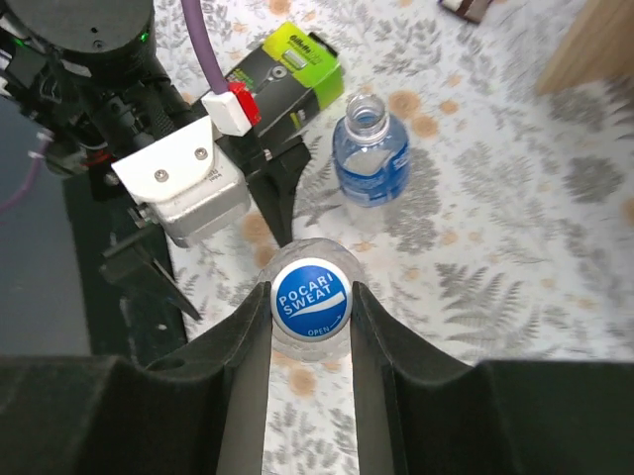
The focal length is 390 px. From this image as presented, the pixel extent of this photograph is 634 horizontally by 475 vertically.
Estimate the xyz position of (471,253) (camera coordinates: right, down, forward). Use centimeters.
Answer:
(17.0, 1.3, 43.0)

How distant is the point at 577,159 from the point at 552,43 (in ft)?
0.517

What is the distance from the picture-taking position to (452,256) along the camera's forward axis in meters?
0.432

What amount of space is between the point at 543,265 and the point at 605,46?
0.762 ft

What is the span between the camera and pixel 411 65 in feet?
1.629

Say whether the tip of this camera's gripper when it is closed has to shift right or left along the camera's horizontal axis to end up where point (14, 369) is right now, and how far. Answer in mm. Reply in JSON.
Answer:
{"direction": "left", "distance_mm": 26}

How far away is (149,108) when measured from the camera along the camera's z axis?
0.223 m

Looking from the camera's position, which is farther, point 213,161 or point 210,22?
point 210,22

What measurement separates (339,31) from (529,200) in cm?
33.1

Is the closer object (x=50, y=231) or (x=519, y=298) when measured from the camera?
(x=519, y=298)

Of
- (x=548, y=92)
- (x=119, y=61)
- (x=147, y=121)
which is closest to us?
(x=119, y=61)

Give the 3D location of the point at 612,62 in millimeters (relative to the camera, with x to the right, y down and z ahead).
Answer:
(324, -197, 423)

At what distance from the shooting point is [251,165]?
0.184 metres

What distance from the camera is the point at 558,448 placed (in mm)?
31

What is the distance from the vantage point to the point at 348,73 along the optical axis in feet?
1.665

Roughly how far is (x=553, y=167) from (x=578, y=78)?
0.353 feet

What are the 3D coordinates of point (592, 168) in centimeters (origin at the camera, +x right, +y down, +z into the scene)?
(30.9, -8.2, 43.2)

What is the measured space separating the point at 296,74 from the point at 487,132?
23.7 centimetres

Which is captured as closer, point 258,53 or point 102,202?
point 258,53

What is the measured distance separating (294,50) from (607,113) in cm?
37.3

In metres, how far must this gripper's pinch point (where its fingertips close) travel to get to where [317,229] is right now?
0.316

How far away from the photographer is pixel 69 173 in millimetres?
537

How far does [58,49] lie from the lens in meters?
0.184

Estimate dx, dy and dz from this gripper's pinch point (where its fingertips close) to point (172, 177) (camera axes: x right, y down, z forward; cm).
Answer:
(-6.1, -4.7, 1.9)

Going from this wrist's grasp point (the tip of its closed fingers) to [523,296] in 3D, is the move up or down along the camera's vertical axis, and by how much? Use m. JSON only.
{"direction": "down", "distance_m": 0.039}

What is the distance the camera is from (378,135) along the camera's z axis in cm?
27.1

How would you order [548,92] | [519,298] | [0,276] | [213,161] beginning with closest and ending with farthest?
[213,161] → [519,298] → [548,92] → [0,276]
